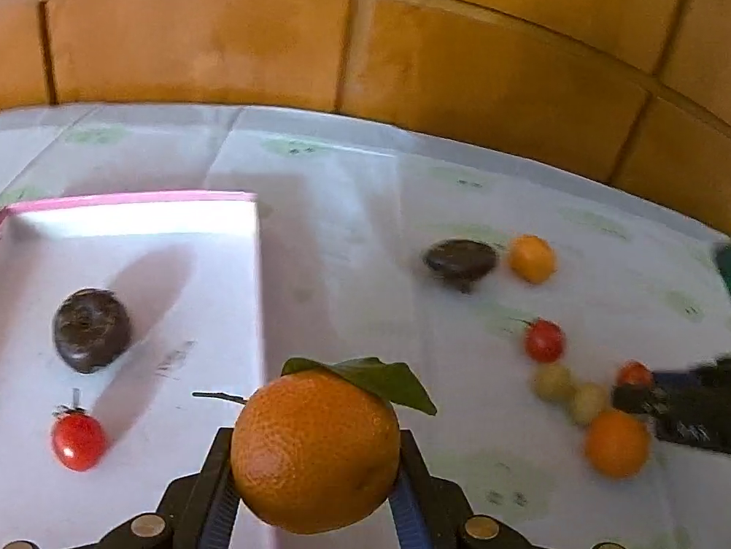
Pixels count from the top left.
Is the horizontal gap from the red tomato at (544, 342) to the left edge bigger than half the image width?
Yes.
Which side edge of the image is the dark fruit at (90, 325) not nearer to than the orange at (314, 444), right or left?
Right.
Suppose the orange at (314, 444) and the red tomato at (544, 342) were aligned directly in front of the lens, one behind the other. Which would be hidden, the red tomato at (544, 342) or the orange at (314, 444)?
The red tomato.
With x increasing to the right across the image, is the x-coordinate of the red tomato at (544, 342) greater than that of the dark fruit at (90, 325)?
Yes.
